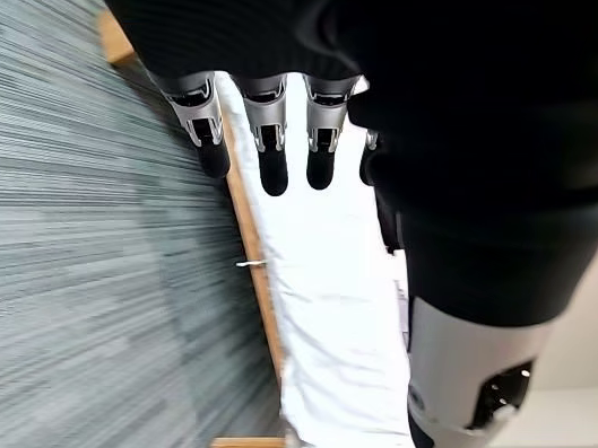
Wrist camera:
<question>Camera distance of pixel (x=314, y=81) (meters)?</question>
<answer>It's roughly 0.14 m from the lens.</answer>
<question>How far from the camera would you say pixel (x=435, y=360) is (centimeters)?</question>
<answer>The depth is 8 cm.</answer>
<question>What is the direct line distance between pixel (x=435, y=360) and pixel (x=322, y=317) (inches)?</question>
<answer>Roughly 30 in in a straight line.</answer>
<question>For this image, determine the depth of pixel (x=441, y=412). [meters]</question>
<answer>Close to 0.08 m.</answer>
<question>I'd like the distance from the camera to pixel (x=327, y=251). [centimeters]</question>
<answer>The depth is 80 cm.</answer>
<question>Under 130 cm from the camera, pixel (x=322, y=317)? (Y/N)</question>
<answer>Y</answer>
